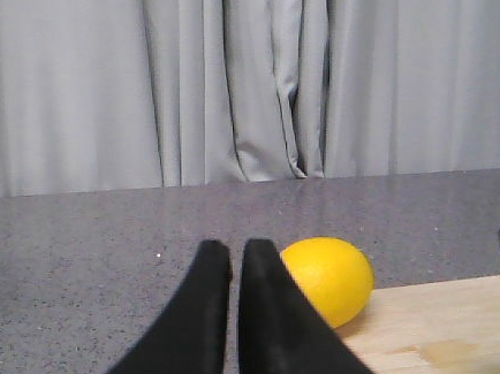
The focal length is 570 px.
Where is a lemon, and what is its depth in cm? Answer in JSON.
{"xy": [334, 274], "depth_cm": 40.5}
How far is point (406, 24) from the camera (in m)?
0.827
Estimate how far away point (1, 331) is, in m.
0.453
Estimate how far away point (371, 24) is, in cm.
80.3
